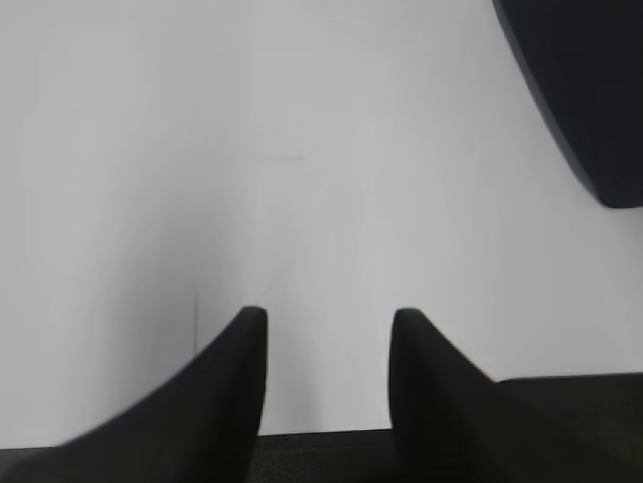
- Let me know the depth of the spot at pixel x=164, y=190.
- 36.7cm.
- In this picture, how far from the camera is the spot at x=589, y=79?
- 36.6cm.
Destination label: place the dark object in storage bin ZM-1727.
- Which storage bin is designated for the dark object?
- The dark object is designated for storage bin ZM-1727.
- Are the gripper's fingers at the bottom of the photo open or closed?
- The gripper's fingers are open, with a gap between them.
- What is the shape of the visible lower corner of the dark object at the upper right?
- The visible lower corner of the dark object is rounded.
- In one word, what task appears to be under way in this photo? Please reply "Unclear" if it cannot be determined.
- Unclear
